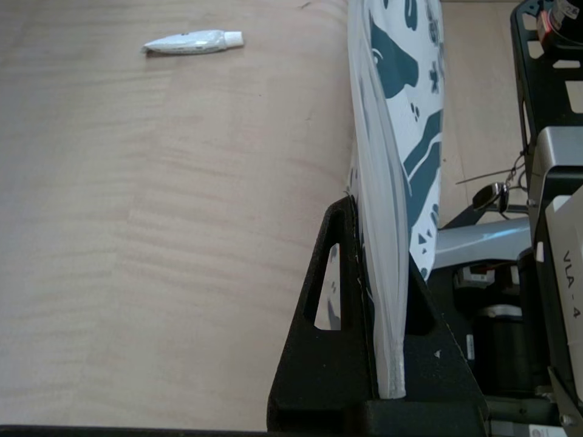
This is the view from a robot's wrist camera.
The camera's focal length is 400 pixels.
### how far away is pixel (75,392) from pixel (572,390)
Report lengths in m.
I'd say 0.376 m.

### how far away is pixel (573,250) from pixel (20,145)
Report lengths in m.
I'd say 0.442 m.

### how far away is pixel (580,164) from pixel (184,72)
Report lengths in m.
I'd say 0.390 m.

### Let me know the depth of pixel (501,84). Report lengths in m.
1.234 m or so.

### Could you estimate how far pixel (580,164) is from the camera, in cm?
38.7 cm, roughly.

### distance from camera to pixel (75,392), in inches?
Around 7.9 in.

